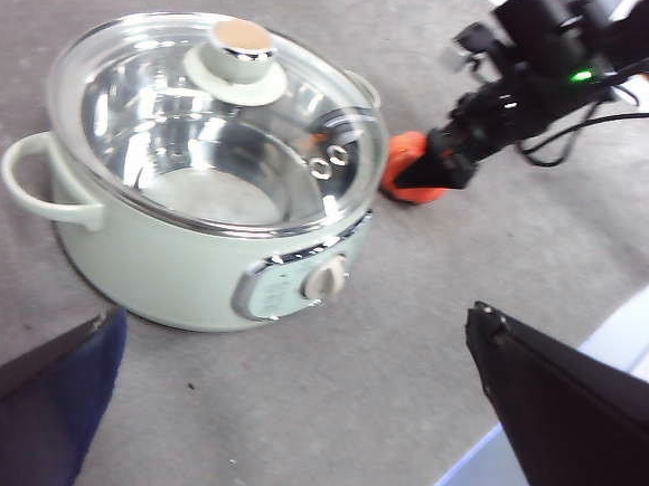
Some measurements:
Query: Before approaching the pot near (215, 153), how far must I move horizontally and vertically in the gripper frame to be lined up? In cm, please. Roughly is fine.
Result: left 8 centimetres and down 4 centimetres
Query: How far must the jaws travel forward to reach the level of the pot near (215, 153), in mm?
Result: 370 millimetres
